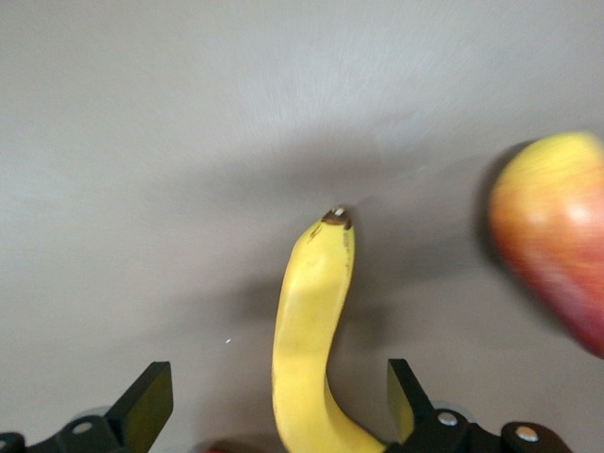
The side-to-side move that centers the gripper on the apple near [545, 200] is 11.5 cm right.
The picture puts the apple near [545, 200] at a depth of 15.7 cm.
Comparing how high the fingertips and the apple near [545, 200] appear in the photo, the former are lower.
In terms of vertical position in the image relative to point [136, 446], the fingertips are further up.
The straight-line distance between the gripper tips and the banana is 6.9 cm.
